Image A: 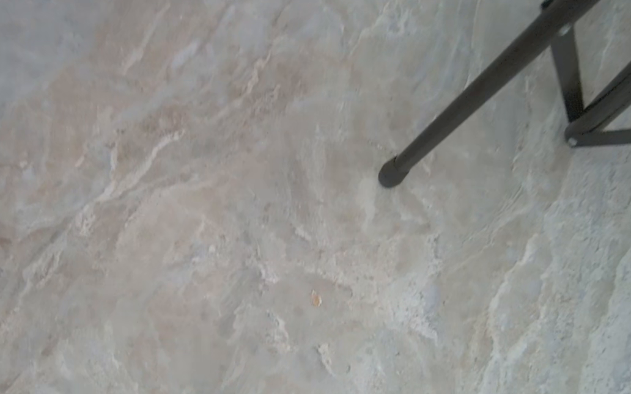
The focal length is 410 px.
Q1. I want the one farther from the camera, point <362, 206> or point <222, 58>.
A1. point <222, 58>

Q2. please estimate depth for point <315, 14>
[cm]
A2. 40.1 centimetres

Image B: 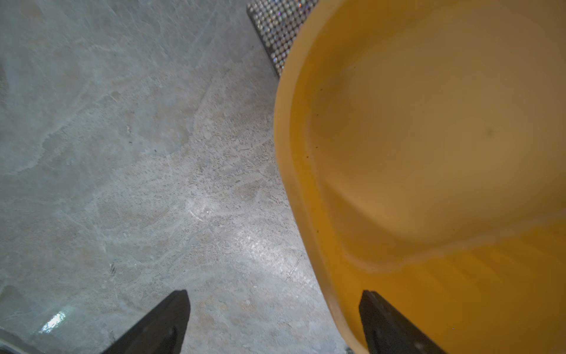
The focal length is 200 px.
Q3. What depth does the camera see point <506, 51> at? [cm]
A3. 11.3 centimetres

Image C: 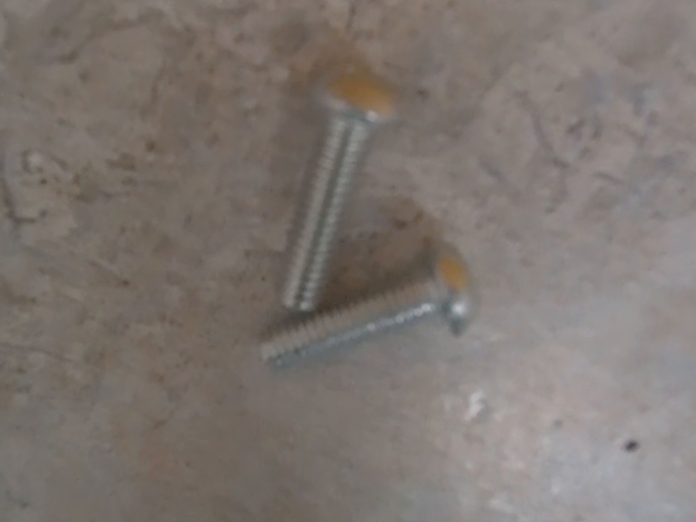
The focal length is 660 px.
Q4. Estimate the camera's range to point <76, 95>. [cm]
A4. 6.6 centimetres

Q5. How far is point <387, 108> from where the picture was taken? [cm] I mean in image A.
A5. 36.2 centimetres

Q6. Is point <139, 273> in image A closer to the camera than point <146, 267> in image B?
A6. nope

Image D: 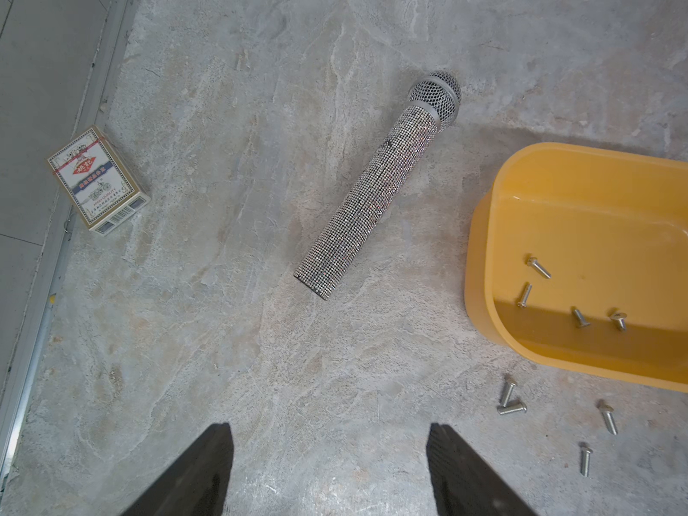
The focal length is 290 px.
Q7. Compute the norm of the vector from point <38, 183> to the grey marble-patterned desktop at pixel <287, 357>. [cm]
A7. 32.9 centimetres

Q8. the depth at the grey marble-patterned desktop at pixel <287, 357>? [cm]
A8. 26.4 centimetres

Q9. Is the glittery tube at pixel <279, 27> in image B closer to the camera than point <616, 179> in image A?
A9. yep

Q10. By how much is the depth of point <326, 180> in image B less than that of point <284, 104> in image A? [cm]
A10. 23.7 centimetres

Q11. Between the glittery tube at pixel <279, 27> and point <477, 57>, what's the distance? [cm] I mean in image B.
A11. 11.5 centimetres

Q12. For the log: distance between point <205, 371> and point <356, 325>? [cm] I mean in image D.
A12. 14.6 centimetres

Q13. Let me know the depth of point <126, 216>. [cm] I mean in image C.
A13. 7.0 centimetres

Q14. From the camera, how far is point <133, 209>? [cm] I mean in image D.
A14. 27.9 centimetres

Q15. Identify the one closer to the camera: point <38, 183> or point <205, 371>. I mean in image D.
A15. point <205, 371>

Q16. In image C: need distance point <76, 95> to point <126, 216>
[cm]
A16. 1.3 centimetres

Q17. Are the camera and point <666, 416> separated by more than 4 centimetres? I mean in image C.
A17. yep

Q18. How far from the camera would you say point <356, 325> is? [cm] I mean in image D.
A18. 27.1 centimetres

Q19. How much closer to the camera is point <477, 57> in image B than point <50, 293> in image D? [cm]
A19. 16.0 centimetres

